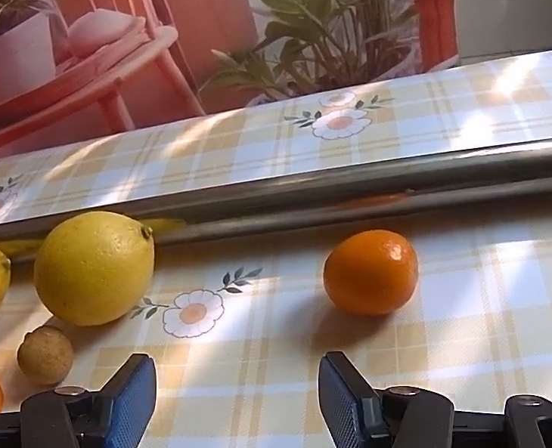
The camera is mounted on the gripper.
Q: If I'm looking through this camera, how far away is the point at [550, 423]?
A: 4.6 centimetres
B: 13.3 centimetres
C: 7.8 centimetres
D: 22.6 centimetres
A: C
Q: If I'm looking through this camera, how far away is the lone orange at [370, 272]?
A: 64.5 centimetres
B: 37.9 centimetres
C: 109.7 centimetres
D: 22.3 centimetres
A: D
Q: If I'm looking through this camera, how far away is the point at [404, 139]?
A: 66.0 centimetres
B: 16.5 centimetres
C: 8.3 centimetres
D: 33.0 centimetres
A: D
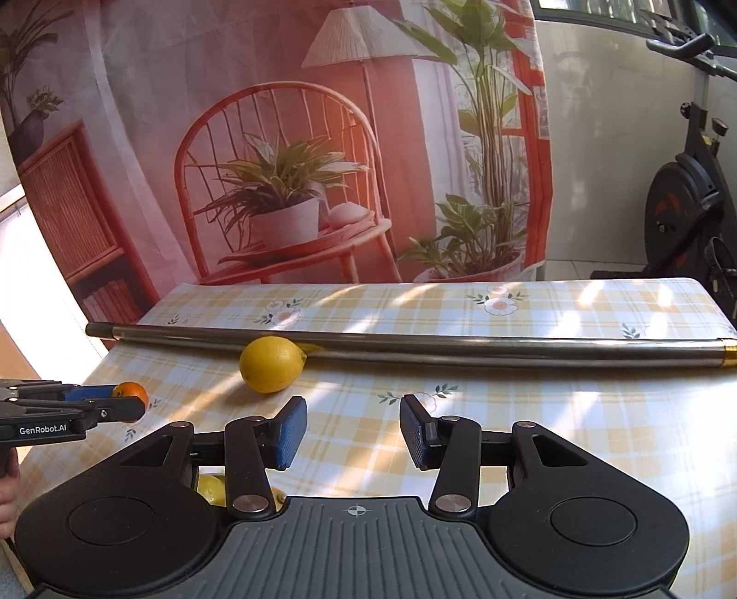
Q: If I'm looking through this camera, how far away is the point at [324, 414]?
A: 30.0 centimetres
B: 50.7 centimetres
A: A
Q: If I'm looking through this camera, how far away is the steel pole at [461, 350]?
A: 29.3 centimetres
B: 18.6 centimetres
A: A
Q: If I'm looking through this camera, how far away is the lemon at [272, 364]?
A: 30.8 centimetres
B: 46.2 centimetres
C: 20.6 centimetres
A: A
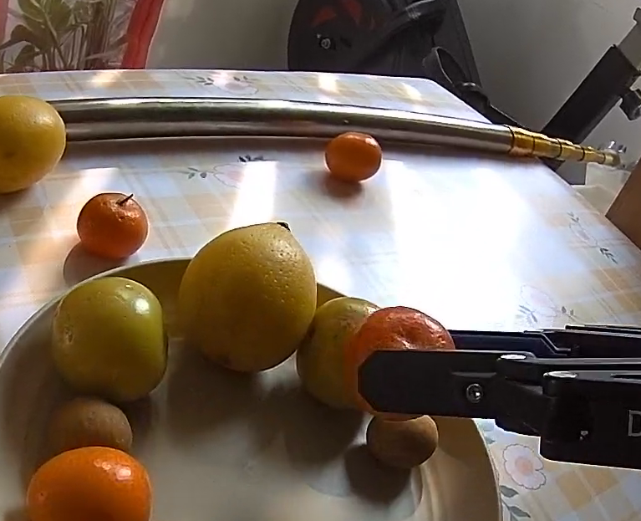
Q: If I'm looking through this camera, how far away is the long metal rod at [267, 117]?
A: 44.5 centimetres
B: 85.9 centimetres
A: A
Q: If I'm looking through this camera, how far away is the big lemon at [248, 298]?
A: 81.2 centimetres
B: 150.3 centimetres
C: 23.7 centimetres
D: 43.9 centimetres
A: C
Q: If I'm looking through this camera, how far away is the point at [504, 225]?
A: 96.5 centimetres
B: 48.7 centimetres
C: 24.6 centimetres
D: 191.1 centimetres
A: B
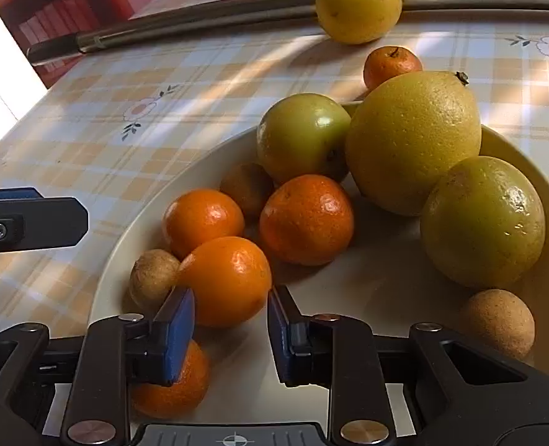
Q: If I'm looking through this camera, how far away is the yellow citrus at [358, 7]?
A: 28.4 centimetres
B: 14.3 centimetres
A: A
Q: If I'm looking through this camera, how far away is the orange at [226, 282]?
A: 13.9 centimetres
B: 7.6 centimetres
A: A
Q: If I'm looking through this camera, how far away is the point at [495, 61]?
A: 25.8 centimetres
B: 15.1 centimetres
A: A
